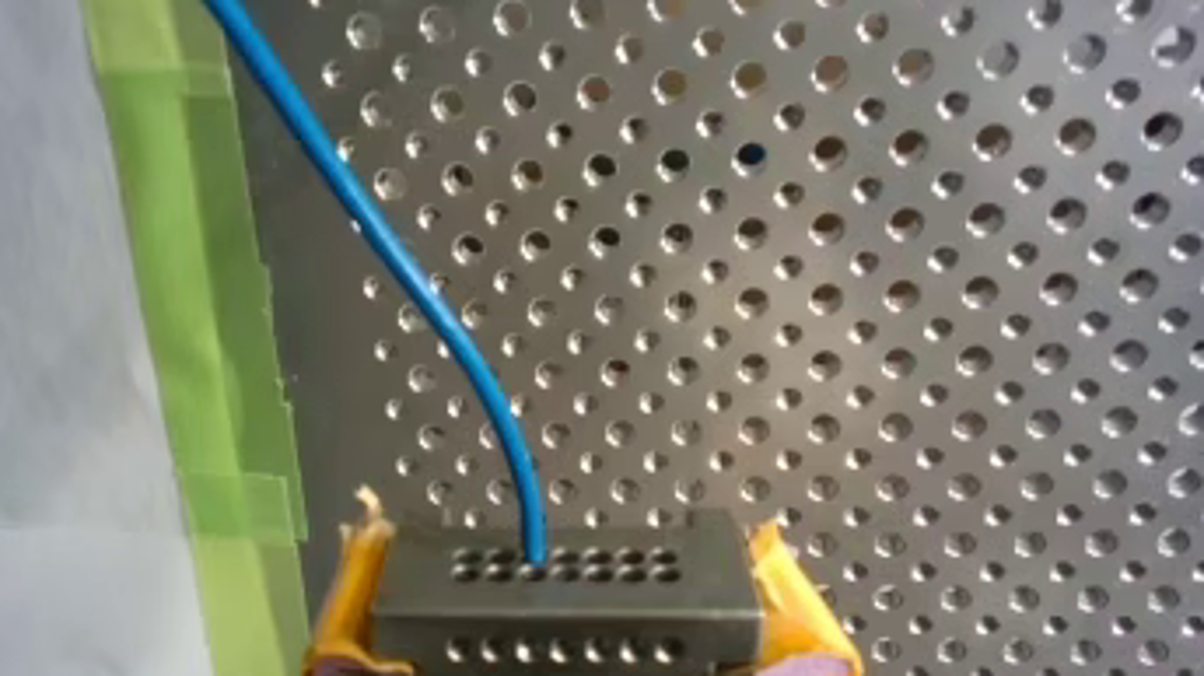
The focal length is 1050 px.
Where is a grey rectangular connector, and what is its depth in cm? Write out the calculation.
Pixel: (568, 625)
Endpoints: (383, 593), (754, 593)
Apparent size = 754 - 383 = 371 px
True size ≈ 3.9 cm
Depth = focal length · true size / apparent size = 1050 · 3.9 / 371 = 11.0 cm
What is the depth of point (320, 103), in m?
0.291
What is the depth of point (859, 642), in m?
0.345
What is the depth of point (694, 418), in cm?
31.7
